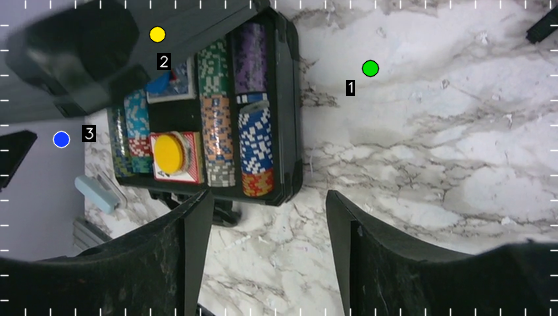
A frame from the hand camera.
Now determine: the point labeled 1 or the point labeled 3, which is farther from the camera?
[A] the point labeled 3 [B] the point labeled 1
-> [A] the point labeled 3
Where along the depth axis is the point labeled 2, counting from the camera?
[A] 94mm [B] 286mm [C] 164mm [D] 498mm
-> [C] 164mm
